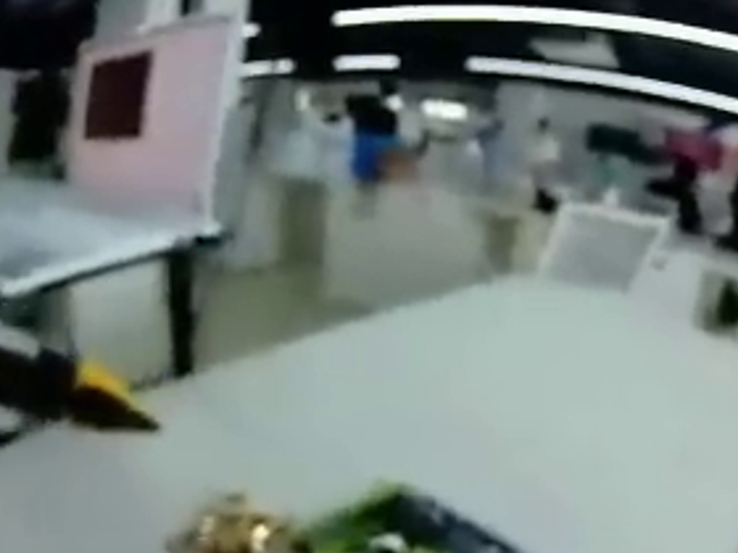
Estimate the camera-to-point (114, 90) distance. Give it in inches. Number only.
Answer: 25.8
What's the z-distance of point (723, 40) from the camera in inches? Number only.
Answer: 118.3
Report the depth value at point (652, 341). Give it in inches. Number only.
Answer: 31.9
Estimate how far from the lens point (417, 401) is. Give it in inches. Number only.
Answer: 20.8
